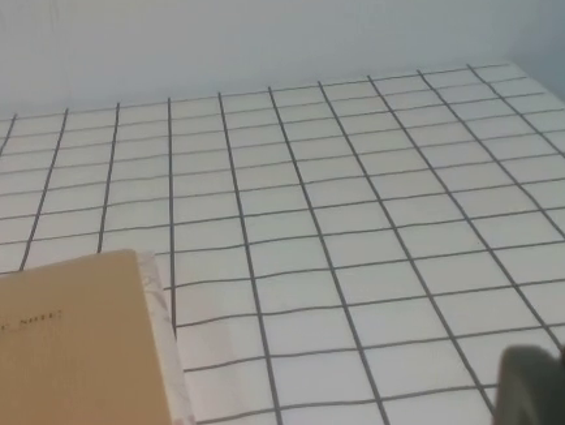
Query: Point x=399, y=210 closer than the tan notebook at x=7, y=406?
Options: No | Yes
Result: No
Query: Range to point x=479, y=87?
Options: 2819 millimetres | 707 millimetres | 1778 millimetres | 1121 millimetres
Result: 707 millimetres
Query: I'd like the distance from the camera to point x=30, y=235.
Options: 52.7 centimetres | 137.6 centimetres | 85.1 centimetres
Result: 52.7 centimetres
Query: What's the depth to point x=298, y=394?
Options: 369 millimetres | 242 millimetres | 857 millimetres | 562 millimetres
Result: 369 millimetres
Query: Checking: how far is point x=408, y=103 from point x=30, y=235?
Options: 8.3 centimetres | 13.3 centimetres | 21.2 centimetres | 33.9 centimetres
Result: 33.9 centimetres
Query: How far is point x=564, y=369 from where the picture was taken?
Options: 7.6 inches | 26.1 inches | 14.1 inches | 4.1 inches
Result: 4.1 inches
